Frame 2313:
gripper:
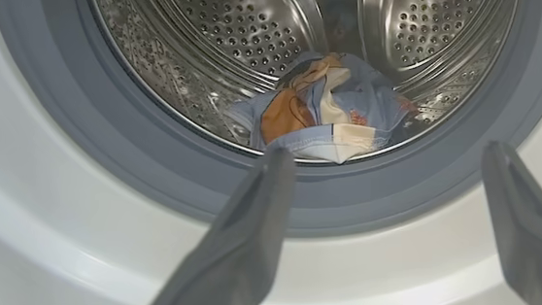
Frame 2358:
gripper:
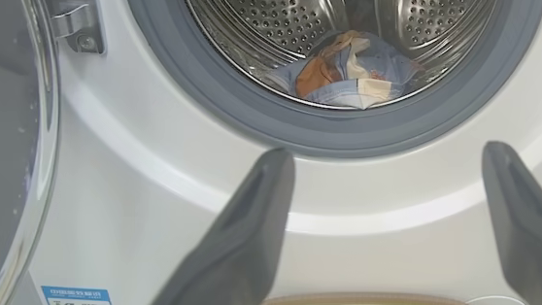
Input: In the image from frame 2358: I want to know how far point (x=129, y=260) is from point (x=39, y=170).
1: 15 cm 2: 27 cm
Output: 2
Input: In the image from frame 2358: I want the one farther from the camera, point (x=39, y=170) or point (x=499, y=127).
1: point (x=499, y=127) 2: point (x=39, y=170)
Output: 1
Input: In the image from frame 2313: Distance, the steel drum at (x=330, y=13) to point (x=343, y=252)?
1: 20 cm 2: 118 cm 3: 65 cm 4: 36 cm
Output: 4
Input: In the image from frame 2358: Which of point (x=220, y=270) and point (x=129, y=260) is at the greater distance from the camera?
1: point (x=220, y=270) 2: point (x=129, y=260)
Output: 2
